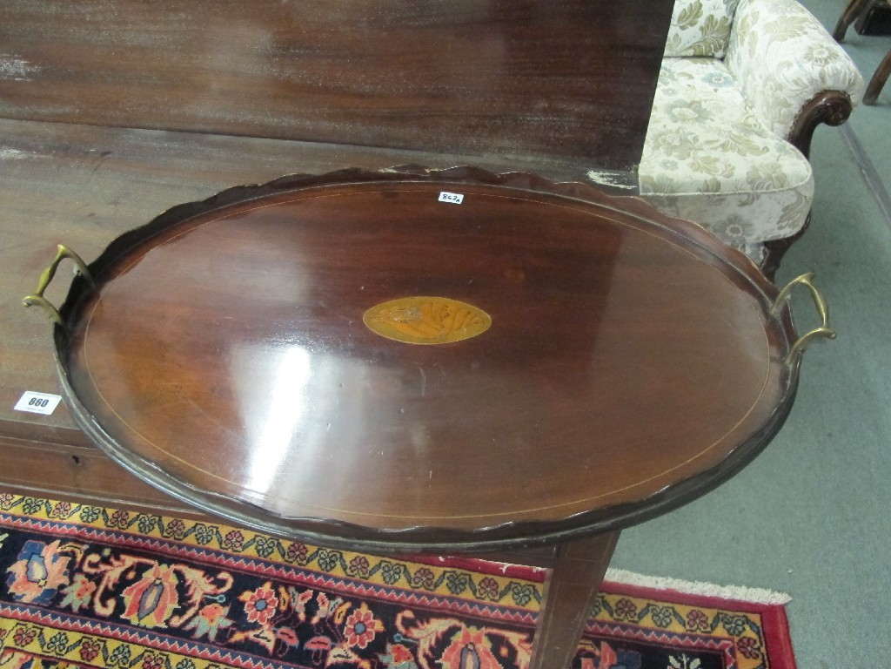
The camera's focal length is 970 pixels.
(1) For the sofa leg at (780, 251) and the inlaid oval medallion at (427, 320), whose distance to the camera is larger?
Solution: The more distant is the sofa leg.
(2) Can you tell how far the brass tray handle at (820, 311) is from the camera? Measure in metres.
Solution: Roughly 0.733 m from the viewpoint.
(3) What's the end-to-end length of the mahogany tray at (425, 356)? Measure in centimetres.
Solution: Estimated 60.4 cm.
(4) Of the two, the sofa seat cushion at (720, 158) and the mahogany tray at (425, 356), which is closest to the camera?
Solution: It's the mahogany tray.
